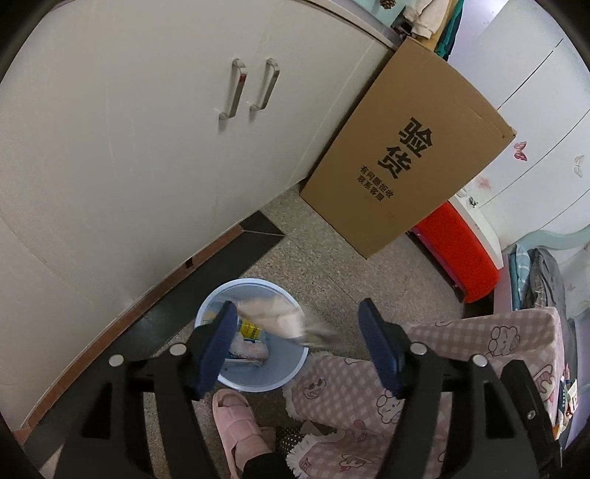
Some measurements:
**Question:** Is pixel 380,323 more remote from the camera than pixel 142,223?
A. No
B. Yes
**Answer:** A

**Question:** Is pixel 383,303 more remote from the camera than pixel 319,439?
A. No
B. Yes
**Answer:** B

**Question:** Is pixel 391,300 more remote from the camera than pixel 427,211?
A. No
B. Yes
**Answer:** B

**Question:** I'm checking: pixel 358,172 further than 50cm from the camera?
A. No
B. Yes
**Answer:** B

**Question:** How far does pixel 383,303 sit from pixel 142,223?
A. 147.8cm
B. 38.9cm
C. 60.7cm
D. 94.7cm
**Answer:** D

